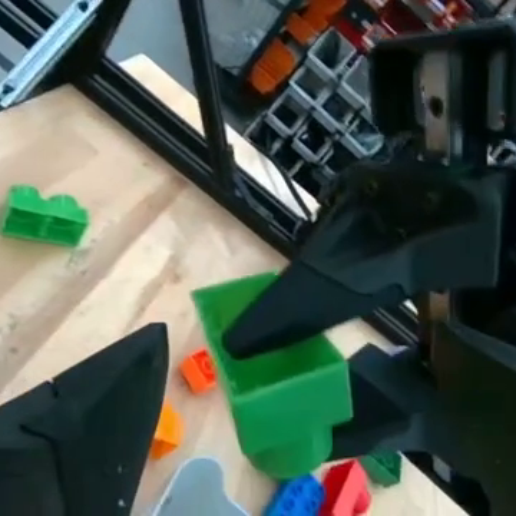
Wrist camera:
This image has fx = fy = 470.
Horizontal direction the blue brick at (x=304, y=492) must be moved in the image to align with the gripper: left.
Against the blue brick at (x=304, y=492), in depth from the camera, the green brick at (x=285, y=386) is closer.
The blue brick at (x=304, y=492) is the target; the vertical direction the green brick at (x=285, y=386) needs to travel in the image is down.
